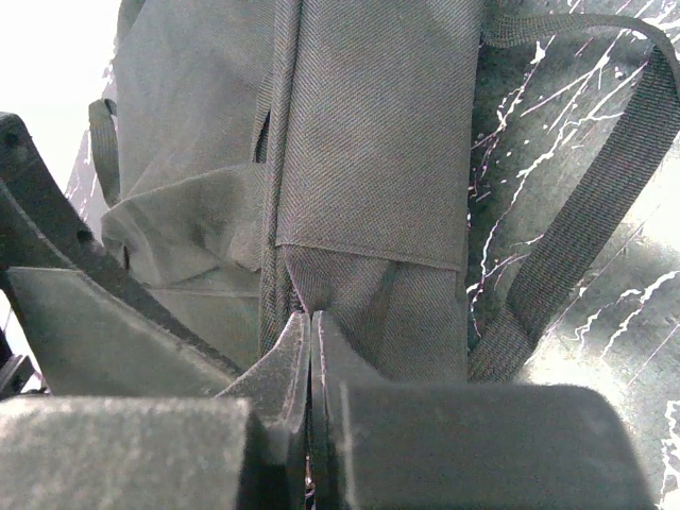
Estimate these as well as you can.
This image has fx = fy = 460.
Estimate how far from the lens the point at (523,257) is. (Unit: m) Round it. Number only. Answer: 0.25
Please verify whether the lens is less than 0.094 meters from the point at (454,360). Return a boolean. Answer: False
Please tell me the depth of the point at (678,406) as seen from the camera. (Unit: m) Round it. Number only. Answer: 0.21
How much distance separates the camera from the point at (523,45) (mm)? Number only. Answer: 251
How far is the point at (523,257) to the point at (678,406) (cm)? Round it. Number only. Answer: 10
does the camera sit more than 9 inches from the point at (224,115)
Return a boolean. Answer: True
